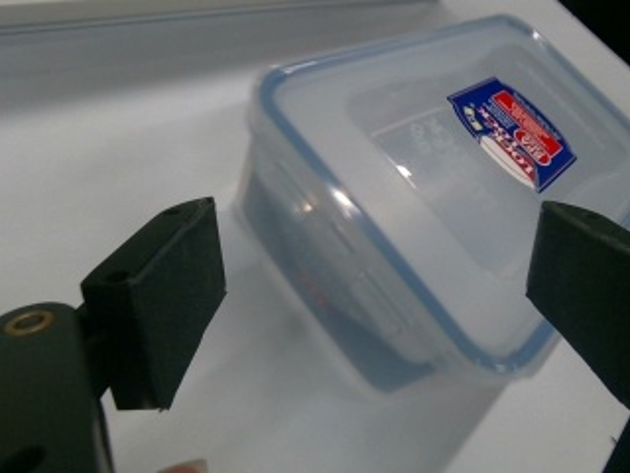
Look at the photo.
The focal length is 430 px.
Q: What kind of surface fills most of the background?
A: It is a plain, smooth surface that looks white or light grey.
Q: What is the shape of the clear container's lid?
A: Rectangular with rounded corners
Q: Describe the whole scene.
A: A clear plastic container with a blue-edged lid and a red, white and blue label sits on a pale surface. The dark jaws of a gripper reach in from the left and right sides of the view. The picture is slightly blurry, and a small bit of something pinkish shows at the bottom edge.
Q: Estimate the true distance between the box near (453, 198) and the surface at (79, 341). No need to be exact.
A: Approximately 0.11 metres.
